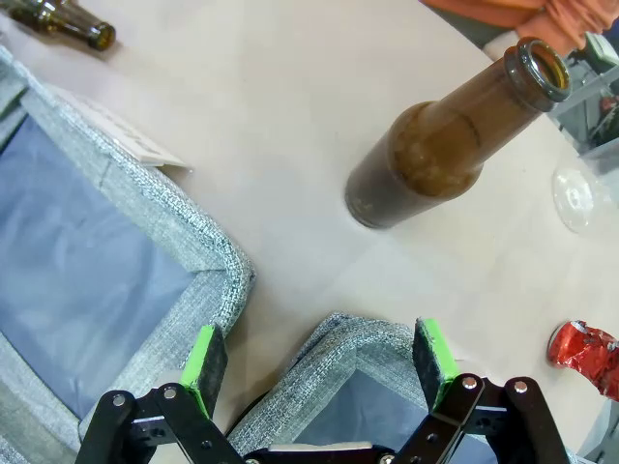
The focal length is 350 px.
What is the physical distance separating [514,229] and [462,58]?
18.3 cm

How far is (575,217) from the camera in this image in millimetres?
305

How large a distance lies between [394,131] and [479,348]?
0.675ft

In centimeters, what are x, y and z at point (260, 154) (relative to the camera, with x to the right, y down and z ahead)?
(-3.9, -6.6, 26.5)

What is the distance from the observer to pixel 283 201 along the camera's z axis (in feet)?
0.86

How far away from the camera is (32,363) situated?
20.4 cm

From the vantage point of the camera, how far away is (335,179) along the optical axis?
27.1 cm

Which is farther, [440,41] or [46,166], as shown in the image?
[440,41]

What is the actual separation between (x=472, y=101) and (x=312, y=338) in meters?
0.19

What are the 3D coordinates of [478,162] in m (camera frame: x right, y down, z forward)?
(0.077, -0.035, 0.146)

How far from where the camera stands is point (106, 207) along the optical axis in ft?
0.77

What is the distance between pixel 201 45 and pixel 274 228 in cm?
18.0

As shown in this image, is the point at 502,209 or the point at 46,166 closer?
the point at 46,166

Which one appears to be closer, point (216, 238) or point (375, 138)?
point (216, 238)

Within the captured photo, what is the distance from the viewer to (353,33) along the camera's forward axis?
0.961ft

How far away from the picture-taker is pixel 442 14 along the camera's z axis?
34.2 cm

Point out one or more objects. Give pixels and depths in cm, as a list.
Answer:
- shiny red can (585, 355): 24.2 cm

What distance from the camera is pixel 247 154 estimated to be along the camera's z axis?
0.26m
